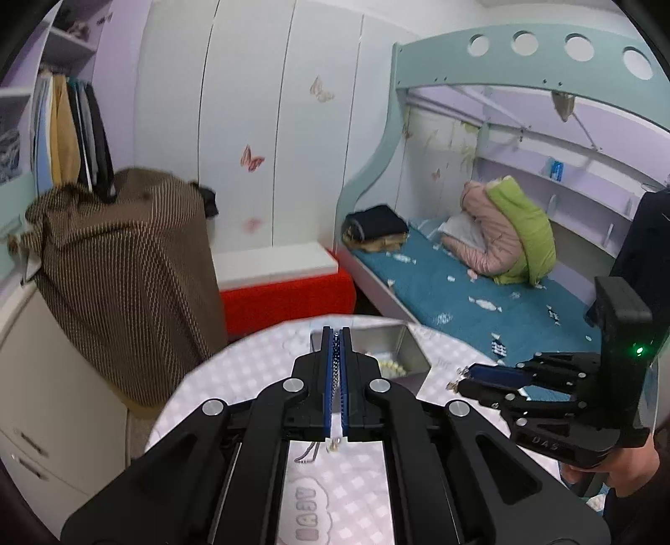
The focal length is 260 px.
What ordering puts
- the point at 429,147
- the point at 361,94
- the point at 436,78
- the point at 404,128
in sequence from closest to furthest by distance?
the point at 436,78
the point at 361,94
the point at 404,128
the point at 429,147

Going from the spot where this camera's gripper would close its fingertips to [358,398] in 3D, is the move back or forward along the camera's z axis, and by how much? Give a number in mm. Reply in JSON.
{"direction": "back", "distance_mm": 55}

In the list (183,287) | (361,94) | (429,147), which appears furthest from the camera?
(429,147)

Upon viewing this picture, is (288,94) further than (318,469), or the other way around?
(288,94)

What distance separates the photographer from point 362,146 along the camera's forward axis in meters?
1.342

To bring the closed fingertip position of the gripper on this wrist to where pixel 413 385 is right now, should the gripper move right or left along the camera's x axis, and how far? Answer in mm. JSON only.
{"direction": "right", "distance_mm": 101}

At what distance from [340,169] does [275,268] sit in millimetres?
652

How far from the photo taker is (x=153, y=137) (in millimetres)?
869

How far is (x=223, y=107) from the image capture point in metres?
0.958

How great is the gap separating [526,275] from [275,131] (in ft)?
5.055

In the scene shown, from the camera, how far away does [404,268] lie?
1233 mm

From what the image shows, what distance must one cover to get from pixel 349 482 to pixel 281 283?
1022 millimetres

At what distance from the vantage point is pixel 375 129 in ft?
4.310

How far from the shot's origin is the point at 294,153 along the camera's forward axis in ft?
4.010

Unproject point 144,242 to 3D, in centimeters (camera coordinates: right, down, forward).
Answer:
(-43.0, -6.1, 46.1)

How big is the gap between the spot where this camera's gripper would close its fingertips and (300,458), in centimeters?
21.4

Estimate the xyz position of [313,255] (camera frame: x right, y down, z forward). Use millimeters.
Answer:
(-116, -73, 1349)

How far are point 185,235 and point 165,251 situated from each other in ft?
0.564

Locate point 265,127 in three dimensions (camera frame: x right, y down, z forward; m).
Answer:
(-0.343, -0.698, 1.097)

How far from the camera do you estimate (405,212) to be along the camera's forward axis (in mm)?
1674

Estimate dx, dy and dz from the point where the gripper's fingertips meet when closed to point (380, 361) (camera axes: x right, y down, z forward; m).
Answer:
(0.070, 0.107, 0.246)

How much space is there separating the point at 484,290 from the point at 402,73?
4.106 feet

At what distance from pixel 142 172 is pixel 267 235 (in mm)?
765

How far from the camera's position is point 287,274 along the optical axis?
1198mm

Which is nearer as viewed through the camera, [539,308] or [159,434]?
[159,434]

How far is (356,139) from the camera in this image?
130.8 cm

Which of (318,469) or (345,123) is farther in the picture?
(345,123)
